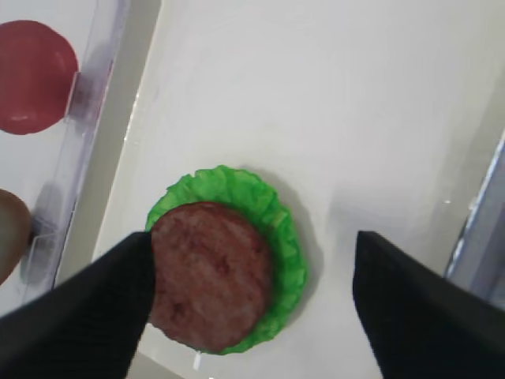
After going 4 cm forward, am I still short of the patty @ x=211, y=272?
yes

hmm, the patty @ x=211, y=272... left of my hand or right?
Hmm, left.

